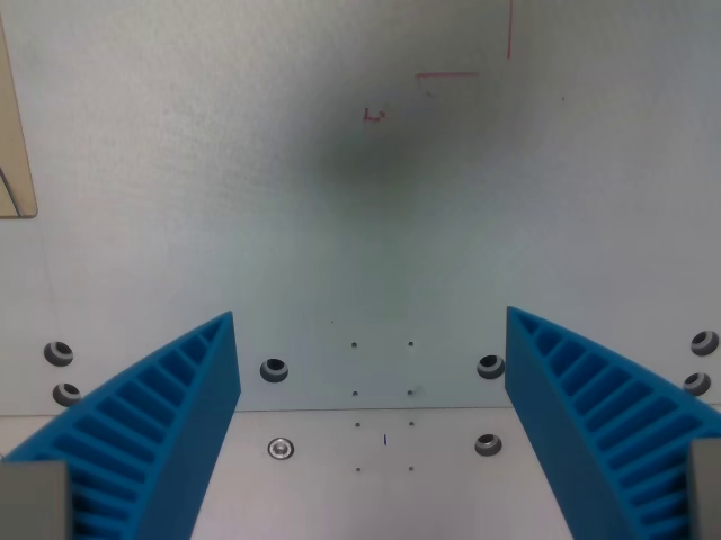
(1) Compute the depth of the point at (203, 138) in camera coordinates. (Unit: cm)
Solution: 38.4
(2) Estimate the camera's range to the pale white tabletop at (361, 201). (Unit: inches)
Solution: 15.7
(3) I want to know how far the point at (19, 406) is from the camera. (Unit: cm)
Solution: 45.5
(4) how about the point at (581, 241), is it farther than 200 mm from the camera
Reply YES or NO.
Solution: YES
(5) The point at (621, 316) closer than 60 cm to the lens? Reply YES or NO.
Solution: YES
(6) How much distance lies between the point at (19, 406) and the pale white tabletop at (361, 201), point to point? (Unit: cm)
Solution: 26.5
